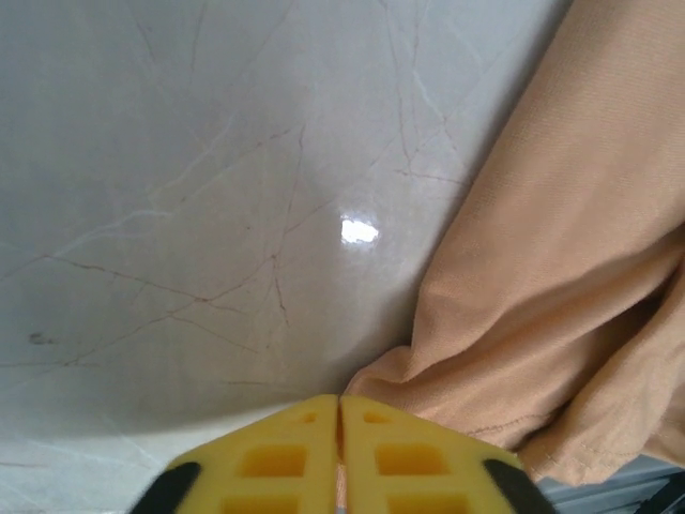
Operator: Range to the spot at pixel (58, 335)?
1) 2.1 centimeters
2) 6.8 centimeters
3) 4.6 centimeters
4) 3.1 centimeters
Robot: 2
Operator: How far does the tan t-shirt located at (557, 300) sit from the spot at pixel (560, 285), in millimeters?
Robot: 4 millimeters
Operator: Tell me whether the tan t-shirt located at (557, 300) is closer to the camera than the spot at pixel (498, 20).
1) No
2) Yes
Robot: 1
